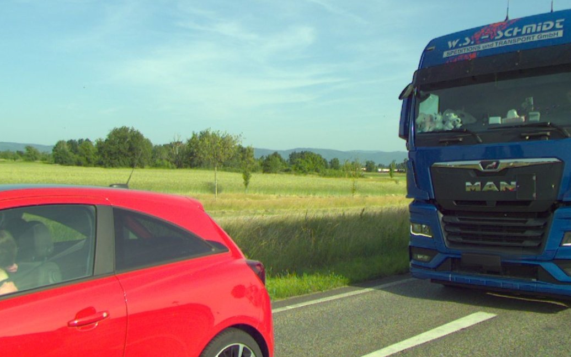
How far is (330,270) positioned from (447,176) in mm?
2876

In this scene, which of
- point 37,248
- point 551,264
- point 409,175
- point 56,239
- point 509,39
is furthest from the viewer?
point 409,175

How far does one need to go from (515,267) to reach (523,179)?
106 centimetres

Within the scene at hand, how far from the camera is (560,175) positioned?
693 centimetres

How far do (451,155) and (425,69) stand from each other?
4.34 feet

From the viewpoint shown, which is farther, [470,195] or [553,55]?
[470,195]

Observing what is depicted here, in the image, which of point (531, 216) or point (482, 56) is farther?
point (482, 56)

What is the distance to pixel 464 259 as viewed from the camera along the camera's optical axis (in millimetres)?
7765

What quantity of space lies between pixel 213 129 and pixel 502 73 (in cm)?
2519

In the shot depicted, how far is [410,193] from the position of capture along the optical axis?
8.12m

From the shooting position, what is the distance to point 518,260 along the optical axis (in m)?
7.32

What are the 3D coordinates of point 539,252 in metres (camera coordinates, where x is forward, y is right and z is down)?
(7.01, 2.98, 0.85)

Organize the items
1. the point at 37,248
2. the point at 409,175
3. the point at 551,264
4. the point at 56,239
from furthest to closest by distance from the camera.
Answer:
1. the point at 409,175
2. the point at 551,264
3. the point at 37,248
4. the point at 56,239

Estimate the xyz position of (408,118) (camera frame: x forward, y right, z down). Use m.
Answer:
(8.54, 1.80, -0.87)

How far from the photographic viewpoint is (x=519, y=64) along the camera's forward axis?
24.1ft

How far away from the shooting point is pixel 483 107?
8.92 meters

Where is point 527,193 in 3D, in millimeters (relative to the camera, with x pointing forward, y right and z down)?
(7117, 2883, 185)

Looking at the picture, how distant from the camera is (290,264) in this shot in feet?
34.9

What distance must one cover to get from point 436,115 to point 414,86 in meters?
0.49

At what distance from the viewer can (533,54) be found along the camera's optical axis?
23.9ft

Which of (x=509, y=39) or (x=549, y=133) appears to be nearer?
(x=549, y=133)

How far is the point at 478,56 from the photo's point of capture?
7729 millimetres

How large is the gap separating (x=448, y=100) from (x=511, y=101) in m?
0.87
